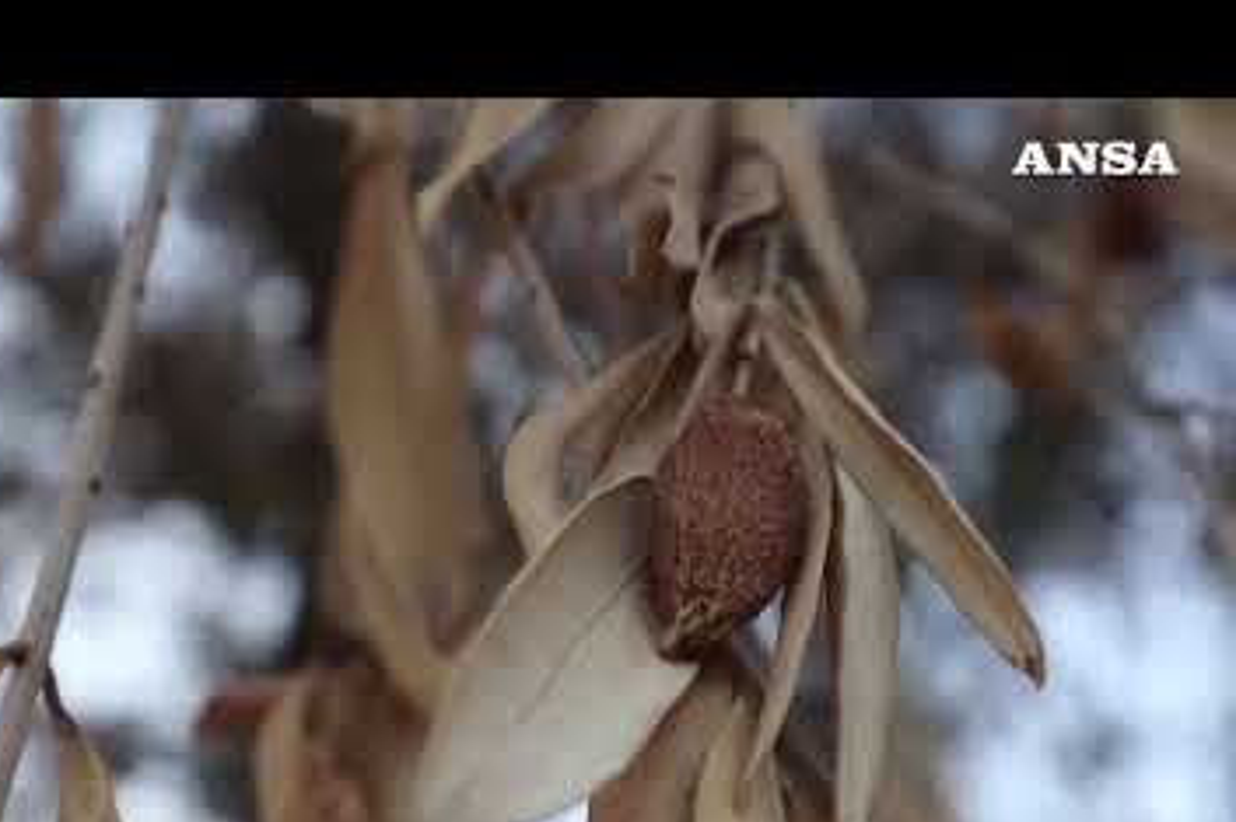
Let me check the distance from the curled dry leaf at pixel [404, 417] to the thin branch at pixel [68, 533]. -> 0.100 m
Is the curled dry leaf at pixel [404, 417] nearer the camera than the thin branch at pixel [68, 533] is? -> nope
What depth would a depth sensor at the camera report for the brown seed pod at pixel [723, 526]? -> 0.232 m
